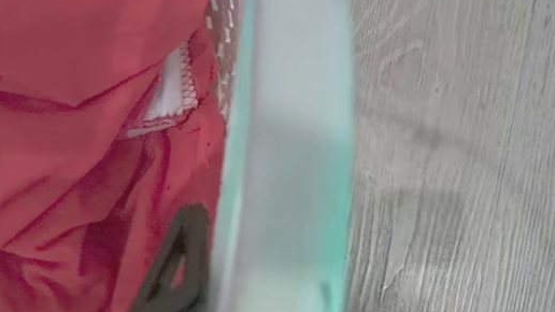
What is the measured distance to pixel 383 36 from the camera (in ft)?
1.146

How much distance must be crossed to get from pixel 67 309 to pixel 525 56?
12.56 inches

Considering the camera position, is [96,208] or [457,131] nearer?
[96,208]

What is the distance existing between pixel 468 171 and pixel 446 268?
6.3 cm

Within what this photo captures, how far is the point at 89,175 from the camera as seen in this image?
14.6cm

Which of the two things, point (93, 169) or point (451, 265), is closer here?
point (93, 169)

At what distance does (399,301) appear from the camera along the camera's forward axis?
34.7 cm

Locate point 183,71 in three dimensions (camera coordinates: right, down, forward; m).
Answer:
(-0.028, -0.024, 0.151)

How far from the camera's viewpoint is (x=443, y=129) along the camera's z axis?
0.350 metres

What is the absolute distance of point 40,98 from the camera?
0.123m

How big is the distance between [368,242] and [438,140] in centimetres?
7.9

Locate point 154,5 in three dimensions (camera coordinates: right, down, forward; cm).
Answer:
(-2.9, -3.5, 12.1)

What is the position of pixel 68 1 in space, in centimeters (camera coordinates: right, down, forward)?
(-4.6, -3.3, 10.9)

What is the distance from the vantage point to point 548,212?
354mm

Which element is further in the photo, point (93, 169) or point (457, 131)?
point (457, 131)

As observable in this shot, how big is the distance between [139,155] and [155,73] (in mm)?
31

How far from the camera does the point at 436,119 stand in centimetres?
35.0

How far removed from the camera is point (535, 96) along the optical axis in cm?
35.5

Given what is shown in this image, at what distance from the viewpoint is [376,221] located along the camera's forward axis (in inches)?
13.65

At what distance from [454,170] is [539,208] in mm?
58

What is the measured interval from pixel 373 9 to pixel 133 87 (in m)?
0.252
